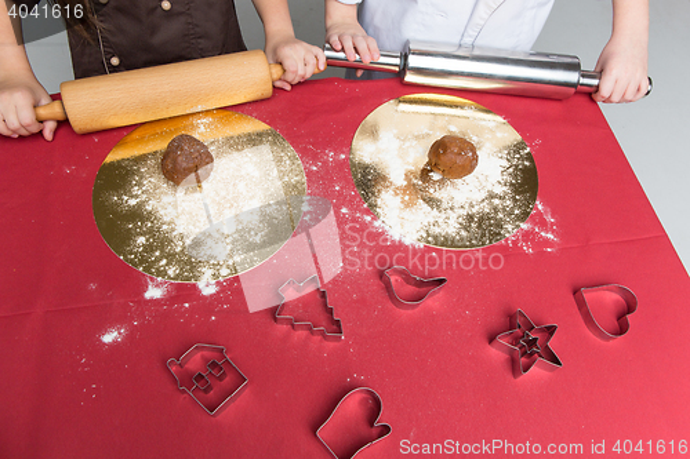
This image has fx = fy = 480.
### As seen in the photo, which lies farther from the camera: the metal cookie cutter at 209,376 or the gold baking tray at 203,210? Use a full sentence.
In terms of distance to the camera, between the metal cookie cutter at 209,376 and the gold baking tray at 203,210 the larger belongs to the gold baking tray.

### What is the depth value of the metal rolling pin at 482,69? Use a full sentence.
Relative to the camera, the metal rolling pin at 482,69 sits at a depth of 65.2 cm.

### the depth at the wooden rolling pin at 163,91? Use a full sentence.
The range from the camera to the wooden rolling pin at 163,91 is 60.0 cm.

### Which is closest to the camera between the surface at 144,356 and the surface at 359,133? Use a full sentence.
Of the surface at 144,356 and the surface at 359,133, the camera is closer to the surface at 144,356.

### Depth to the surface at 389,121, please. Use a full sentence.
The distance between the camera and the surface at 389,121 comes out to 65.0 cm.

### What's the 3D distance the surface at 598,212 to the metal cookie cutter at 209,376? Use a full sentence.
The distance of the surface at 598,212 from the metal cookie cutter at 209,376 is about 50.4 cm.

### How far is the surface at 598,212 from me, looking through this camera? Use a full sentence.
Seen from the camera, the surface at 598,212 lies at a depth of 60.6 cm.

